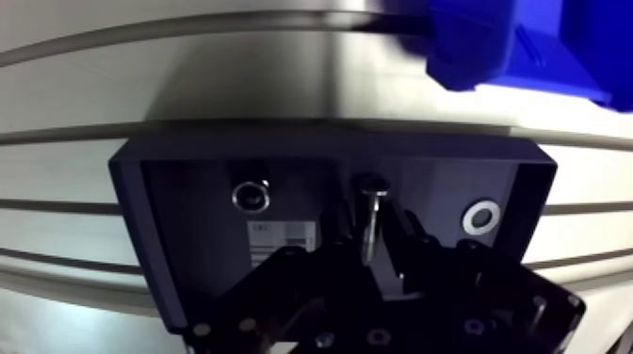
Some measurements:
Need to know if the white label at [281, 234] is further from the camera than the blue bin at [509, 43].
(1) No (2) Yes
(2) Yes
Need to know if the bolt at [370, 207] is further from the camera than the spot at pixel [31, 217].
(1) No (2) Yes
(1) No
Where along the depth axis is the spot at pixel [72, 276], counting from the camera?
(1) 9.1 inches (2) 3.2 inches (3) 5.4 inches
(1) 9.1 inches
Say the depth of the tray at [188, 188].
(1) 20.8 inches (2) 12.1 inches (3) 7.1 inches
(3) 7.1 inches
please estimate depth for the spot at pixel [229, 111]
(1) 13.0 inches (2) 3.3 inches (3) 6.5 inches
(3) 6.5 inches
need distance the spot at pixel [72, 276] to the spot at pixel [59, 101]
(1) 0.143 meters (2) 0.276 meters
(1) 0.143 meters
